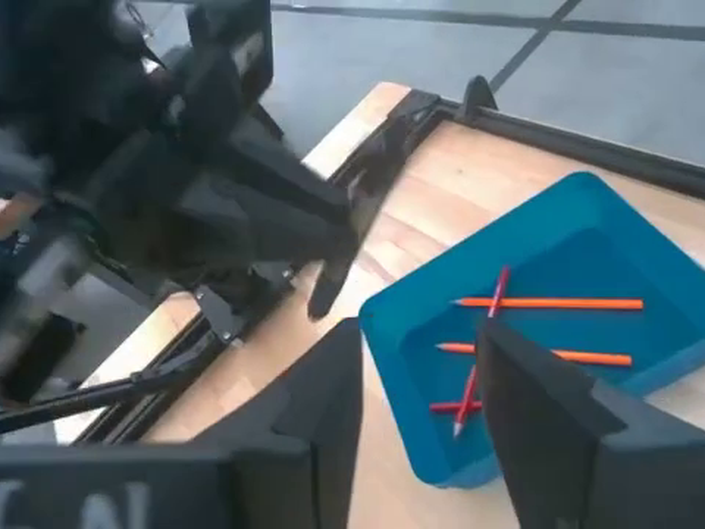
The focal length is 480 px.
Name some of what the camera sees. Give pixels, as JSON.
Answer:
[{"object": "red pencil", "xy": [470, 388]}]

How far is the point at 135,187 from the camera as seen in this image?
5.95 inches

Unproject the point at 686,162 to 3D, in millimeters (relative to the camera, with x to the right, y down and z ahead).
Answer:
(320, -98, 436)

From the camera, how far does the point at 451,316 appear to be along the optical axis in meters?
0.49

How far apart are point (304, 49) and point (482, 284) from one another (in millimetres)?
3222

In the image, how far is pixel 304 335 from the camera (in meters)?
0.58

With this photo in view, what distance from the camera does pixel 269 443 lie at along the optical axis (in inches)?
2.23

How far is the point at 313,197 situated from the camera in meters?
0.17

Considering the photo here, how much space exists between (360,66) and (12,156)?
9.303 ft

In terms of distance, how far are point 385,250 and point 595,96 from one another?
1.56 meters

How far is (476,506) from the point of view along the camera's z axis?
37.8 cm

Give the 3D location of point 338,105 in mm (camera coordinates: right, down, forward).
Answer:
(-72, -871, 2626)

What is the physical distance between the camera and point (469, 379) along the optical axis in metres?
0.44

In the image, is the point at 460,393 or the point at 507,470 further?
the point at 460,393

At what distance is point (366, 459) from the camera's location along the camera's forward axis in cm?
45.1

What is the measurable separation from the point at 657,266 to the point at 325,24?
3.46 meters

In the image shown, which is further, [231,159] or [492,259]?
[492,259]

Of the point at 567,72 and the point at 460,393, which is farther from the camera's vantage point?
the point at 567,72
